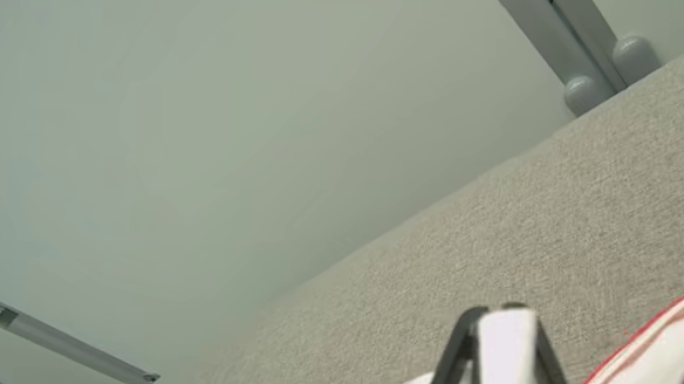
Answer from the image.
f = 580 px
Estimate the true distance between the point at (575, 260) and the point at (624, 76). Report lengths in cm. Just the number. -> 42.3
Estimate the true distance between the point at (91, 127) and the point at (244, 12). Report lengths in cm. Just the number. -> 24.7
Estimate the true distance between the point at (72, 96) and the point at (251, 38). Report lengths in cm. Just the number. -> 22.5
Find how much deeper the point at (14, 131) is than the point at (624, 76) in this image. Report lengths in cm. Just the number. -> 19.4
Work out how far the point at (72, 96) is from the camera's viewpoint. Report lengths in cm. Just the number. -> 72.6
